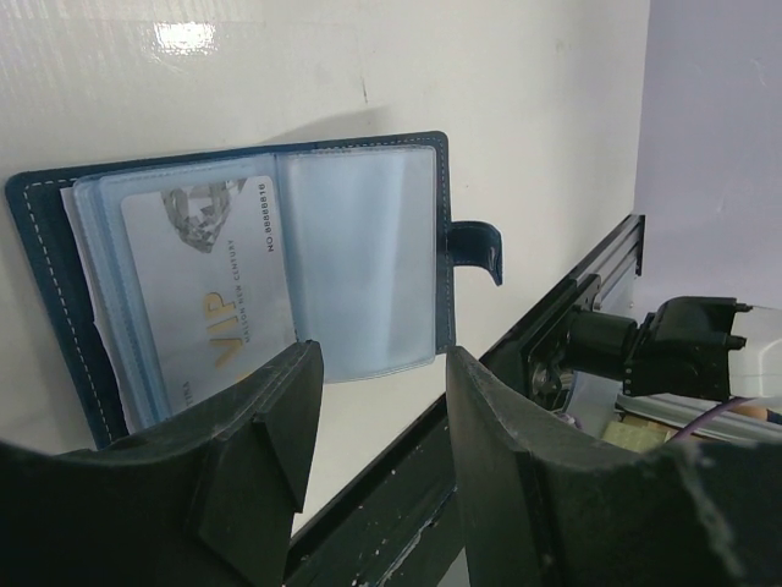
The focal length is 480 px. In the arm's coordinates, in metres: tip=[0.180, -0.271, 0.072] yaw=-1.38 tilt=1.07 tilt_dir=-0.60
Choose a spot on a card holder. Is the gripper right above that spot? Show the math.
Card holder: at (368, 237)
Spot straight below the gripper: (269, 319)
Error right in the image ≈ 0.033 m
Error up in the image ≈ 0.030 m
Image right, in the arm's axes = (cos(yaw), sin(yaw)) = (cos(-1.38), sin(-1.38)) = (0.190, -0.982)
Image up, in the arm's axes = (-sin(yaw), cos(yaw)) = (0.982, 0.190)
Move = error right × image right + error up × image up = 0.033 × (0.190, -0.982) + 0.030 × (0.982, 0.190) = (0.036, -0.027) m
New position = tip + move = (0.180, -0.271) + (0.036, -0.027) = (0.216, -0.298) m
Length of the move = √(0.036² + (-0.027)²) = 0.045 m
Lined up (within 0.02 m)? 0.045 ≥ 0.02, so no
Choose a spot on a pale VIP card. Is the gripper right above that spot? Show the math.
Pale VIP card: at (204, 241)
Spot straight below the gripper: (269, 319)
Error right in the image ≈ -0.025 m
Error up in the image ≈ 0.032 m
Image right, in the arm's axes = (cos(yaw), sin(yaw)) = (cos(-1.38), sin(-1.38)) = (0.190, -0.982)
Image up, in the arm's axes = (-sin(yaw), cos(yaw)) = (0.982, 0.190)
Move = error right × image right + error up × image up = -0.025 × (0.190, -0.982) + 0.032 × (0.982, 0.190) = (0.027, 0.031) m
New position = tip + move = (0.180, -0.271) + (0.027, 0.031) = (0.207, -0.240) m
Length of the move = √(0.027² + 0.031²) = 0.041 m
Lined up (within 0.02 m)? 0.041 ≥ 0.02, so no
